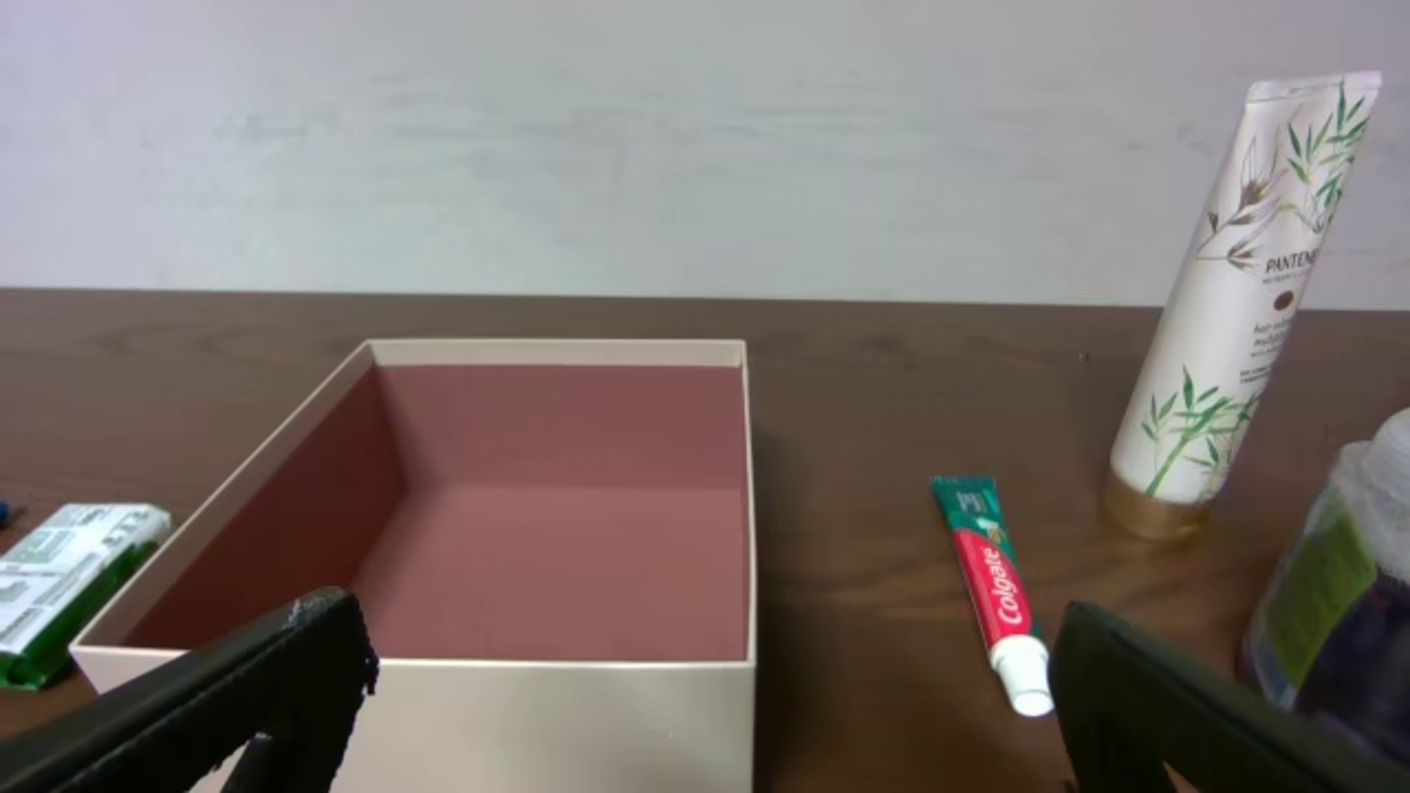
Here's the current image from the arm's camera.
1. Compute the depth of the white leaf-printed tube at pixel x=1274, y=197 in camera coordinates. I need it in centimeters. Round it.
about 27 cm
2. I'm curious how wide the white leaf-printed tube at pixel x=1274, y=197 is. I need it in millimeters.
about 49 mm
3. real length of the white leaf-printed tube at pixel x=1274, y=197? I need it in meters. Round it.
about 0.21 m
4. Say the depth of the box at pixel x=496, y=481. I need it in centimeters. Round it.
about 40 cm
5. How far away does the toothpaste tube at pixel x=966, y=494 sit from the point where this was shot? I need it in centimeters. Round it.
about 37 cm
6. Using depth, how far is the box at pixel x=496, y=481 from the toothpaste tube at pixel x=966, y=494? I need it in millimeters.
about 252 mm
